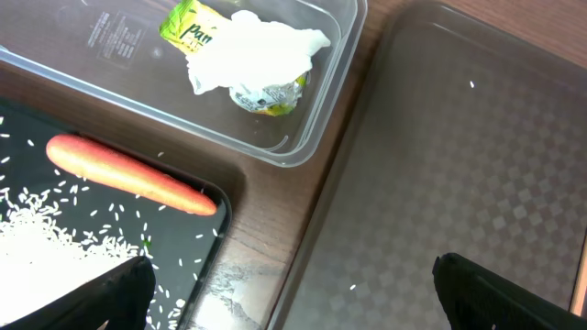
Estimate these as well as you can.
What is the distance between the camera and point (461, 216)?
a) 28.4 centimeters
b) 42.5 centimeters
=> a) 28.4 centimeters
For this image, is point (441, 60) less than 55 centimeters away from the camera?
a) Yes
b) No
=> a) Yes
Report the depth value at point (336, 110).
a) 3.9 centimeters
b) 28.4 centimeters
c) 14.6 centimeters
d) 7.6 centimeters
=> b) 28.4 centimeters
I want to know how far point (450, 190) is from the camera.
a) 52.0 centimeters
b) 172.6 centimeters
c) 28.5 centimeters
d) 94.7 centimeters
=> c) 28.5 centimeters
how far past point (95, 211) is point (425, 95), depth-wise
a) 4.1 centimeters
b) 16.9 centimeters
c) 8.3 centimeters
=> a) 4.1 centimeters
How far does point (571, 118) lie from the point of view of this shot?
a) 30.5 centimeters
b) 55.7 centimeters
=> a) 30.5 centimeters
